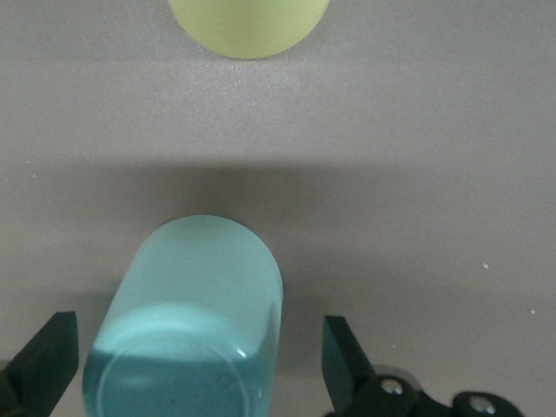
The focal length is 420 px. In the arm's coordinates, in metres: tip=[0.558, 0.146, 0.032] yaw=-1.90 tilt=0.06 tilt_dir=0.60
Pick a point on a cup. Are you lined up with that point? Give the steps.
Cup: at (191, 335)
Going straight down, the gripper lands at: (204, 325)
Error right in the picture ≈ 0.001 m
Error up in the picture ≈ 0.018 m, ignoring height (the point only appears below the landing spot because of the viewpoint)
Picture right, in the arm's axes = (cos(yaw), sin(yaw)) = (cos(-1.90), sin(-1.90)) = (-0.323, -0.946)
Picture up, in the arm's axes = (-sin(yaw), cos(yaw)) = (0.946, -0.323)
Move = error right × picture right + error up × picture up = 0.001 × (-0.323, -0.946) + 0.018 × (0.946, -0.323) = (0.017, -0.007) m
Goal = tip + move = (0.558, 0.146) + (0.017, -0.007) = (0.575, 0.139) m
Distance to move = √(0.017² + (-0.007)²) = 0.018 m
Lined up (within 0.02 m)? 0.018 < 0.02, so yes
